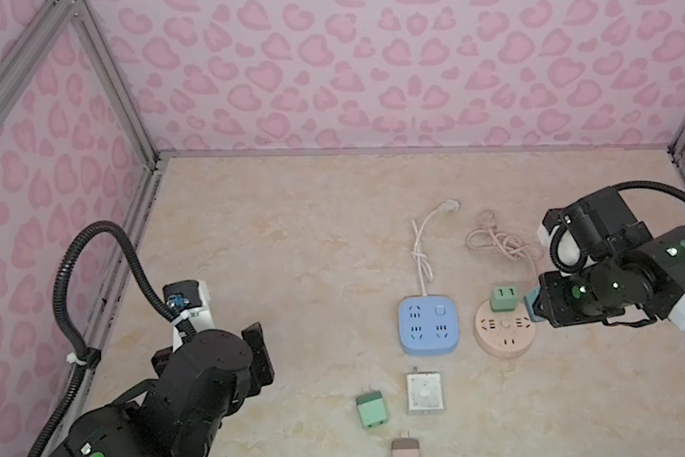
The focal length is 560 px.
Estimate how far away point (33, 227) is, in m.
0.890
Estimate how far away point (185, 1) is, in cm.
99.2
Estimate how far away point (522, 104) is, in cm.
118.0
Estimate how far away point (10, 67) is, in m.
0.801
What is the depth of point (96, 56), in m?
1.040
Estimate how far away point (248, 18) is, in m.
1.026
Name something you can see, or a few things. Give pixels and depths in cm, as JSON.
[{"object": "pink plug adapter", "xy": [404, 454], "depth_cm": 81.8}, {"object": "blue square power strip", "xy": [429, 325], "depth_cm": 93.3}, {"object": "white square plug adapter", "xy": [424, 389], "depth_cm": 86.7}, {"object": "white power strip cable", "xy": [451, 206], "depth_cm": 111.2}]
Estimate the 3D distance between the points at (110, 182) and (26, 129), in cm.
26.8
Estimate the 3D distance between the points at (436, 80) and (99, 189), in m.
0.702
